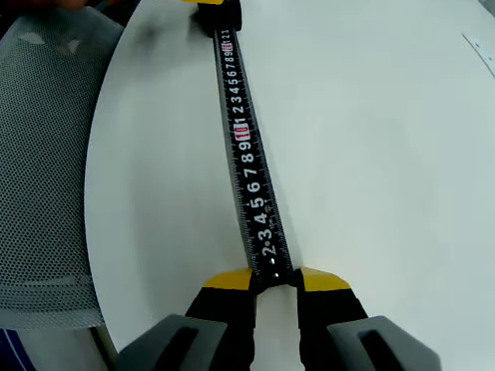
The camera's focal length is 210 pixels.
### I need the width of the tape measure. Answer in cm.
2.4

